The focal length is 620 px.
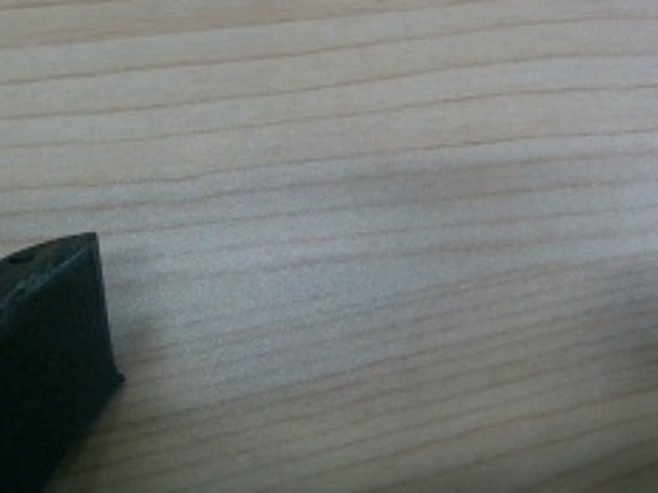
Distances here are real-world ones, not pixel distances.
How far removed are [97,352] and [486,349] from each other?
5.7 centimetres

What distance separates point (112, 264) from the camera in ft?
0.345

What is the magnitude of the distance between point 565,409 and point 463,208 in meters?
0.037

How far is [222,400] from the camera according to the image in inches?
3.75

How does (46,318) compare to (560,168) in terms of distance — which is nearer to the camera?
(46,318)

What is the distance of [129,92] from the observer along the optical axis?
4.72 inches

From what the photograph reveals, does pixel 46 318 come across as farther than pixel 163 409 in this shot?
No

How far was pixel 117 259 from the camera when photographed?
0.105 m

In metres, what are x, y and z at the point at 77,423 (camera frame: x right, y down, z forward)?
(-0.031, 0.022, 0.077)

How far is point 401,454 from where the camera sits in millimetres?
91

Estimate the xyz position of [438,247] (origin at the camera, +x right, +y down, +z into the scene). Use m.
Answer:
(0.019, 0.000, 0.105)

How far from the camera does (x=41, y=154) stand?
4.50 inches

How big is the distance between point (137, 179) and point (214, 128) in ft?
0.055

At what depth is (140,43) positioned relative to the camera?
12.5cm

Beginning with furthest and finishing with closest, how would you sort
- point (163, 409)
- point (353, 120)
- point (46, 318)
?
point (353, 120) → point (163, 409) → point (46, 318)

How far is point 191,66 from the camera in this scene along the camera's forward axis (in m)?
0.122

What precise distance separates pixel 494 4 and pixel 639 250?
0.060m

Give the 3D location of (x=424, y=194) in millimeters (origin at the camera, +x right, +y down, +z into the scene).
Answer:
(17, -9, 109)

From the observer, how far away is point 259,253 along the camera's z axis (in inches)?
4.14

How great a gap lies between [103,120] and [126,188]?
0.63 inches

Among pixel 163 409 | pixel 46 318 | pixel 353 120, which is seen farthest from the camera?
pixel 353 120

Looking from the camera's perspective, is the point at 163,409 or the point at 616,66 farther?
the point at 616,66

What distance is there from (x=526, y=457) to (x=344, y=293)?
0.037 meters
